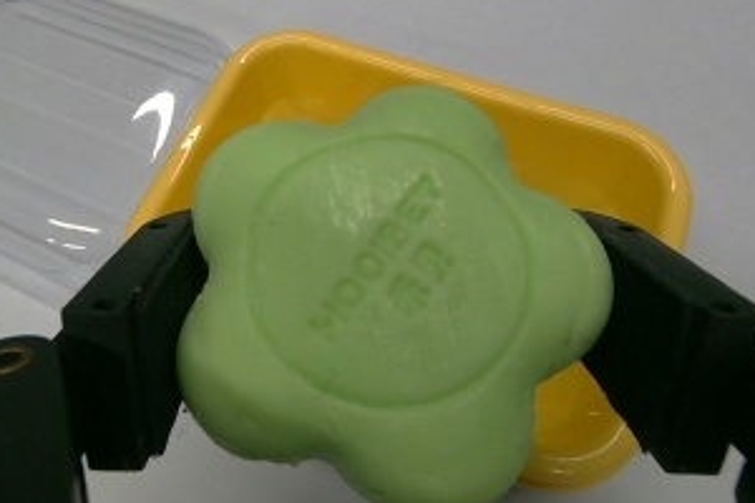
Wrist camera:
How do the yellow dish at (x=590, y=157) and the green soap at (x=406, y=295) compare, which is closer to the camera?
The green soap.
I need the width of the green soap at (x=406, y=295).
2.2 inches.
